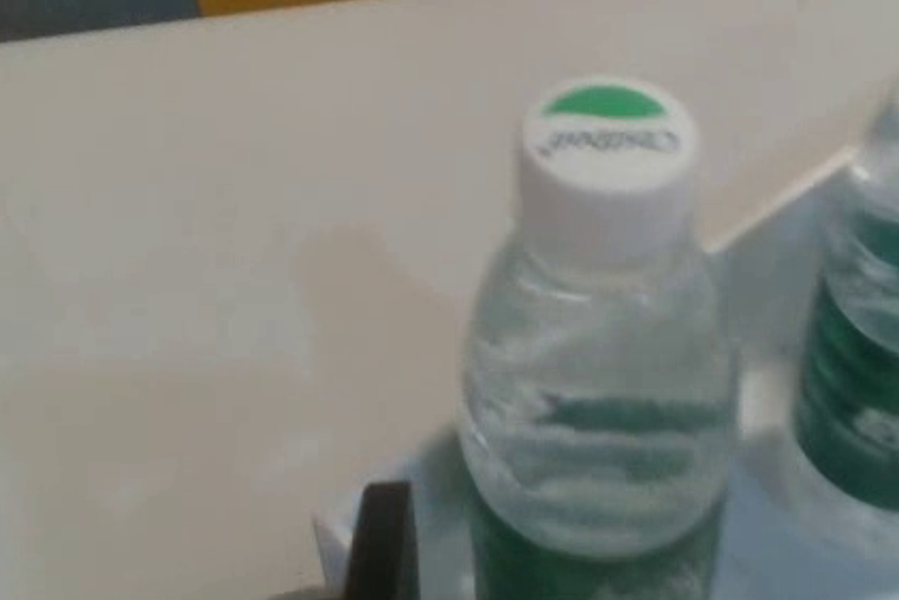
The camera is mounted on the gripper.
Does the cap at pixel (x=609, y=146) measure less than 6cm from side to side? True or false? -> true
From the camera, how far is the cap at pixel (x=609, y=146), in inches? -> 8.7in
